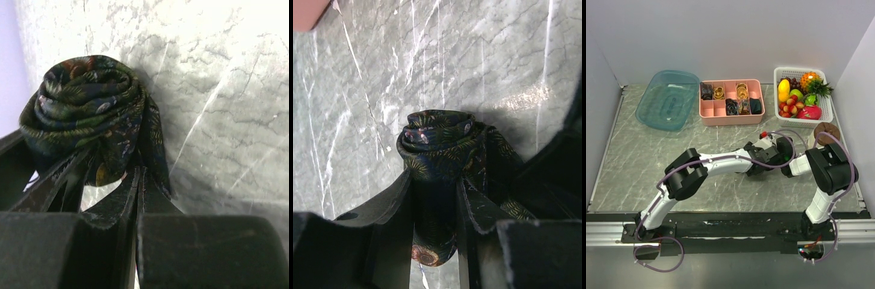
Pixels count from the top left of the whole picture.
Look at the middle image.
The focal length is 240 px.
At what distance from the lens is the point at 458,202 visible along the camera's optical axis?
0.338 ft

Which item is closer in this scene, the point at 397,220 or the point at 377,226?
the point at 377,226

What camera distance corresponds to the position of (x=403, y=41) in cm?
20.1

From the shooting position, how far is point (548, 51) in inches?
5.37

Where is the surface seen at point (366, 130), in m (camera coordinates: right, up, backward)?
(-0.075, 0.015, -0.251)

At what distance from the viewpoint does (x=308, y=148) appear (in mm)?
334

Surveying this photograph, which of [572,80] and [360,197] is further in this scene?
[360,197]

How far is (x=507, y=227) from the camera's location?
0.034m

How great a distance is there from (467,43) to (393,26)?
77mm

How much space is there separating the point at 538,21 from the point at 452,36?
0.200 feet

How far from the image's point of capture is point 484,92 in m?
0.165

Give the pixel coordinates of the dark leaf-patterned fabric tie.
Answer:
(437, 151)

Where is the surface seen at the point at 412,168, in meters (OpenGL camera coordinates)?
(-0.013, -0.012, -0.123)

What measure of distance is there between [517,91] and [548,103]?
0.84 inches

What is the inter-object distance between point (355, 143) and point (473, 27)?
17.5 cm

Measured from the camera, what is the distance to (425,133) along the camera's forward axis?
12.2 centimetres

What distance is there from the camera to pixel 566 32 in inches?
5.08

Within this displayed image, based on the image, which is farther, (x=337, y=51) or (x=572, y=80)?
(x=337, y=51)
